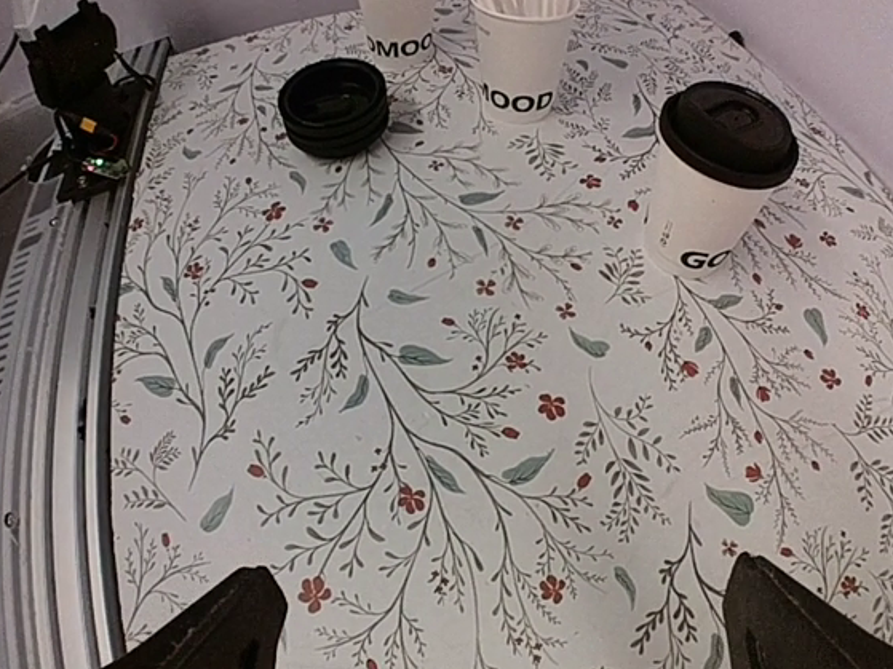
Say how the jaws should travel, in their own frame, to arrive at the round black lid at pixel column 726, row 130. Answer in millimeters. Say it as you would aloud.
Right one hundred thirty millimetres, up sixty-eight millimetres, forward two hundred thirty millimetres
